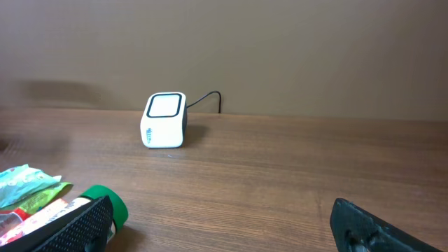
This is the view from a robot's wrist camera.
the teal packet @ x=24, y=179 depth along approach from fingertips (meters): 0.210
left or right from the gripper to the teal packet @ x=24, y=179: left
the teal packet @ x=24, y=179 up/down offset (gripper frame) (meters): down: 0.152
